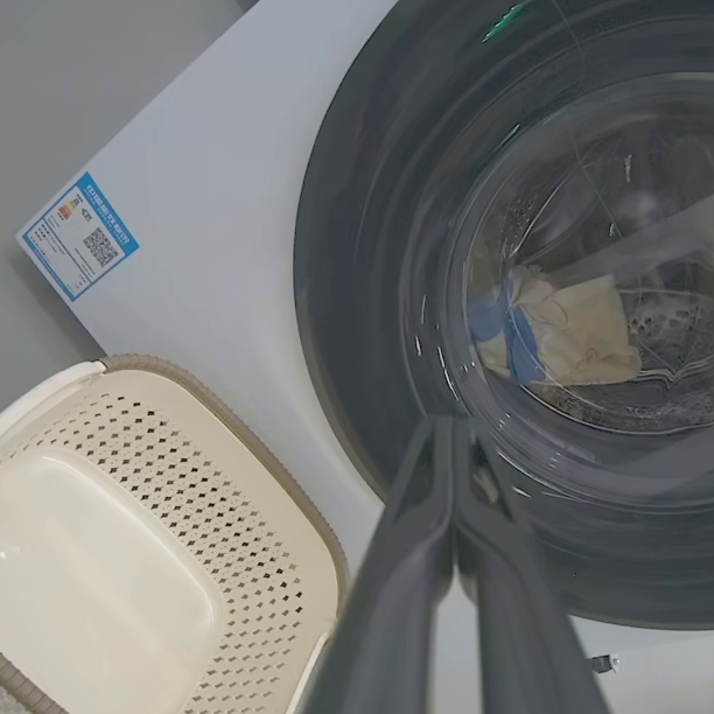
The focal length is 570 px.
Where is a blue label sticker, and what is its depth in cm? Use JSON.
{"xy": [78, 235], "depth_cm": 37.9}
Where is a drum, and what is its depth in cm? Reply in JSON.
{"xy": [687, 343], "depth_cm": 35.4}
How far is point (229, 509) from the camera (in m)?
0.437
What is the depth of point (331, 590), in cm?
43.5
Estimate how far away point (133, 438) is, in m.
0.404
